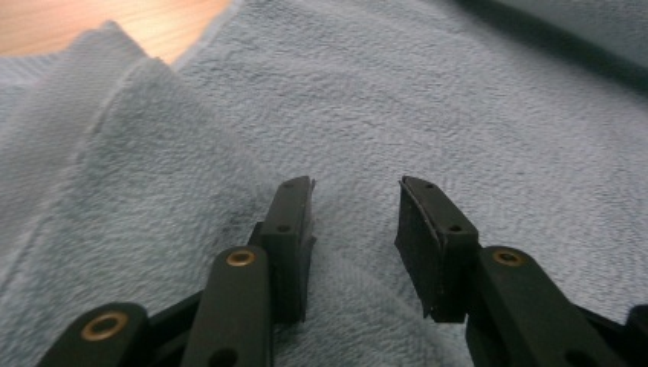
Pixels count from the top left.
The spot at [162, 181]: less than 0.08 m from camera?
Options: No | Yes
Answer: No
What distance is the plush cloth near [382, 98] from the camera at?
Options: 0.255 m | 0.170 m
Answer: 0.170 m
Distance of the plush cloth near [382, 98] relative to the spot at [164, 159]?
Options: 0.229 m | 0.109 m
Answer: 0.109 m
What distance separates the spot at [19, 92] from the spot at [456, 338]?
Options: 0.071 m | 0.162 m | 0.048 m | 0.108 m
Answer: 0.162 m
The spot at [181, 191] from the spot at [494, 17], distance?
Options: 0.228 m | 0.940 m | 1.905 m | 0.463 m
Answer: 0.228 m
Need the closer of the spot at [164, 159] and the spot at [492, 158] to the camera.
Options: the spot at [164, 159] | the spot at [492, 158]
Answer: the spot at [164, 159]
